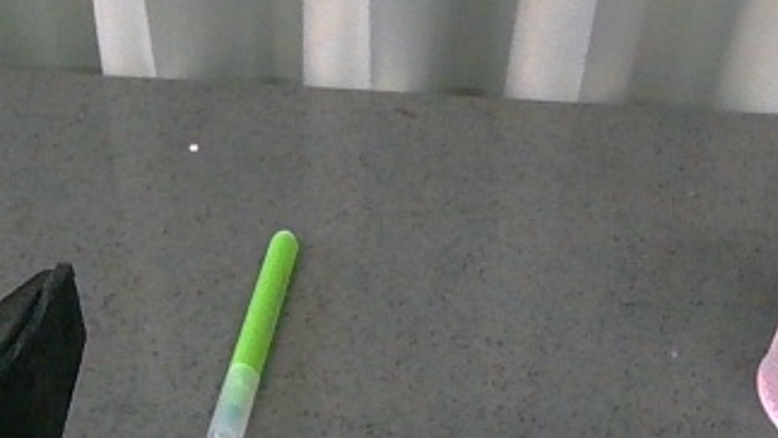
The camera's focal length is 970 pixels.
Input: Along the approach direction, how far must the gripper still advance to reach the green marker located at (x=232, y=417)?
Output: 22.2 centimeters
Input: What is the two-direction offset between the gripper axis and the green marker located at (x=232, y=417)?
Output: Left 7.1 centimeters; down 26.2 centimeters
